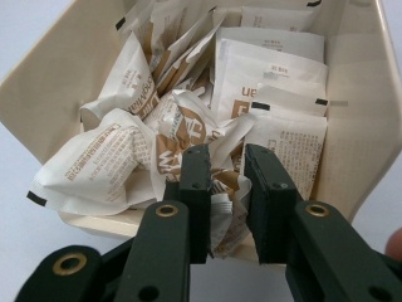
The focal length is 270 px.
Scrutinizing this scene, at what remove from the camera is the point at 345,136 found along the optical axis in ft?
0.364

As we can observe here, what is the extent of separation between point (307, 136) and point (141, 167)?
0.086 m

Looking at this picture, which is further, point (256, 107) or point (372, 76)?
point (256, 107)

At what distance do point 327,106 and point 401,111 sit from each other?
79 mm

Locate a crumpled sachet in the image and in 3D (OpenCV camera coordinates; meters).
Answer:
[226,183], at (0.009, 0.011, 0.096)

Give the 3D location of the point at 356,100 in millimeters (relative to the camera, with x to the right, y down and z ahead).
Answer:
(59, -19, 103)

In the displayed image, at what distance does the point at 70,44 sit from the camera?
131 millimetres

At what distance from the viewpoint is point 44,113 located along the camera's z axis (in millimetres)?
123

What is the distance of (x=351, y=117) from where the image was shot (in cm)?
10.6

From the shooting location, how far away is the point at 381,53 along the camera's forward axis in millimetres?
86

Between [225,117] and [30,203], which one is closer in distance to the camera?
[225,117]

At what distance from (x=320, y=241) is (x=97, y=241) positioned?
16.0cm

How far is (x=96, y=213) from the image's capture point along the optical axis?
0.133m

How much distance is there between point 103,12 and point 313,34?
0.126 metres

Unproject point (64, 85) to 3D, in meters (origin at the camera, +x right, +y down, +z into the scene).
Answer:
(-0.065, -0.032, 0.131)

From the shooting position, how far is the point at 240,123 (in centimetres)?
12.9

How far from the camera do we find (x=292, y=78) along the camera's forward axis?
147mm

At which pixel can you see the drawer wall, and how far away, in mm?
(372,113), 86 mm

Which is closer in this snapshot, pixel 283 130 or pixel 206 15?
pixel 283 130
